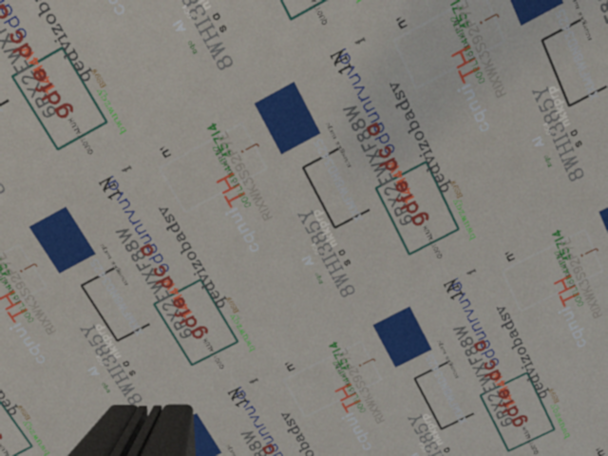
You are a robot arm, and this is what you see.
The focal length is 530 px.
1. How much distance lies between pixel (204,327) and pixel (307,116), point to point (centimeters)?
About 5.5 cm
2. Tell me the distance between the camera and pixel (230,2). (in centimeters)
About 11.3 cm
3. dist pixel (251,216) to pixel (230,2) (centimeters)?
About 4.6 cm
4. How far are pixel (256,66) and pixel (104,7) from each other (centimeters)?
About 3.4 cm
5. Is the camera more than 24 cm away from pixel (307,116)?
No
6. what is distance of pixel (256,66) to the camera
(in centimeters)
About 11.6 cm
7. Judge whether pixel (204,327) lies more than 20 cm away from the camera.
No
8. How far is pixel (251,216) from me, looking through this camera (centimeters)?
About 12.3 cm
